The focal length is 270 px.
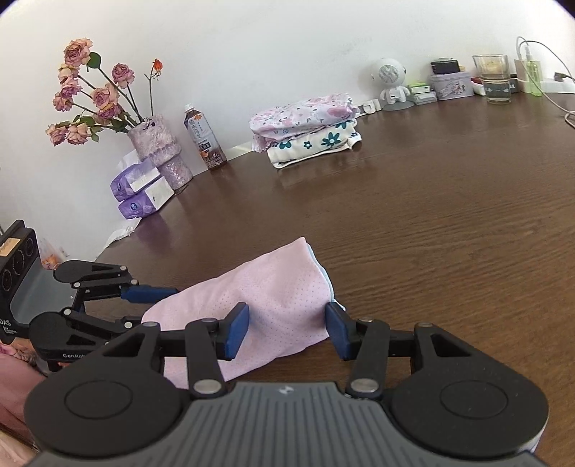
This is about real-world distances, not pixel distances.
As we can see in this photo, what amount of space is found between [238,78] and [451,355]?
77.4 cm

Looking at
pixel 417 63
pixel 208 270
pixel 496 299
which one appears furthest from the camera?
pixel 417 63

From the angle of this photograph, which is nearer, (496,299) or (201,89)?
(496,299)

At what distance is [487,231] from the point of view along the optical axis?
17.6cm

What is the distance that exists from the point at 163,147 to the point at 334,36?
1.859 feet

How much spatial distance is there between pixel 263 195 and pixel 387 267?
269mm

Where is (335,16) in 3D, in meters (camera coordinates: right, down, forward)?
(0.123, -0.573, 0.490)

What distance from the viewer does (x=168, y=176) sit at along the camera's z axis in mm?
737

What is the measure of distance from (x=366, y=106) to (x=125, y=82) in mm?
641

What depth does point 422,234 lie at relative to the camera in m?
0.208

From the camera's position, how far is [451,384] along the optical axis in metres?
0.050

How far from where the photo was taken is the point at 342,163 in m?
0.399

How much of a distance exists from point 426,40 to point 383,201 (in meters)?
0.581

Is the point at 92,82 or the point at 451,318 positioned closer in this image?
the point at 451,318

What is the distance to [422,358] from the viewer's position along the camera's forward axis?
0.064 meters

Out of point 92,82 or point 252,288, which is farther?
point 92,82

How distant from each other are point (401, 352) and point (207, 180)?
2.232 ft

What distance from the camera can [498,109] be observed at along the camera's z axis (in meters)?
0.354

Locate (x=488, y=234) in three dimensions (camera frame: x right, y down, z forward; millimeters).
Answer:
(163, -7, 173)

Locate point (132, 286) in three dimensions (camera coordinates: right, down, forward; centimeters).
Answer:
(-15.3, 4.3, 23.2)

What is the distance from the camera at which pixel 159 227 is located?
540 mm

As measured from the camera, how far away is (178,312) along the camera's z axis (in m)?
0.170

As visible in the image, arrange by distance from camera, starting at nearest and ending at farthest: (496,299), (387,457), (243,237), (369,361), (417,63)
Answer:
(387,457) → (369,361) → (496,299) → (243,237) → (417,63)
